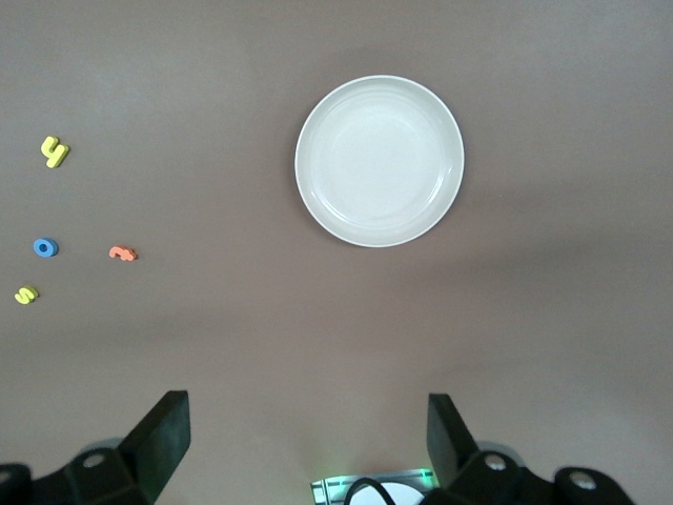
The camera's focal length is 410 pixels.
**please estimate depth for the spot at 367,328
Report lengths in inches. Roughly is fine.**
22 inches

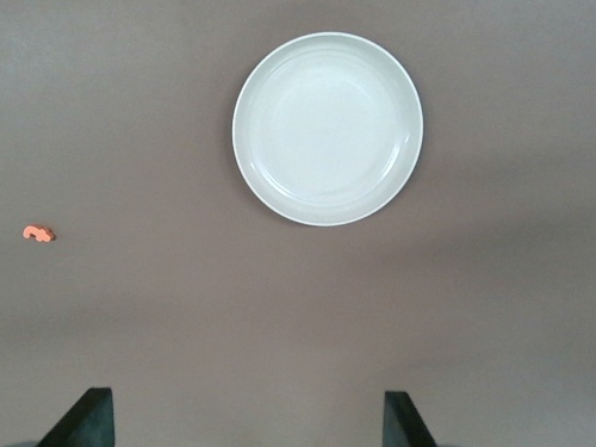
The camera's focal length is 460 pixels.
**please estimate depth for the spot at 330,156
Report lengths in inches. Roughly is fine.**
20 inches

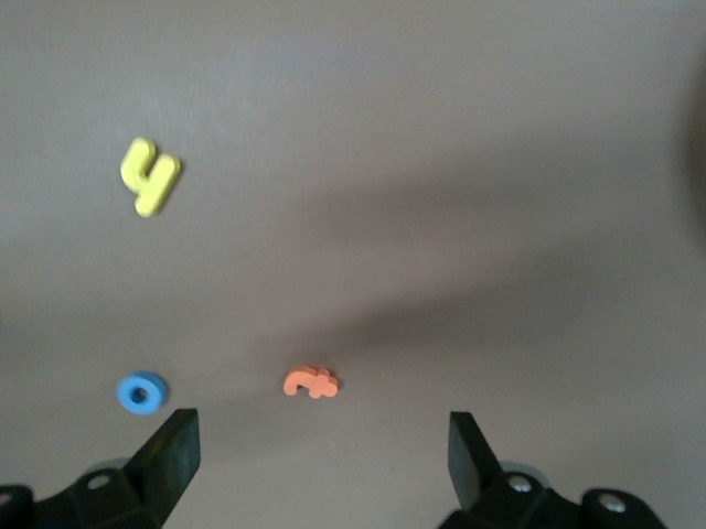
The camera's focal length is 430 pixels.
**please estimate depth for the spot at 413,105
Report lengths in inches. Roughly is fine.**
9 inches

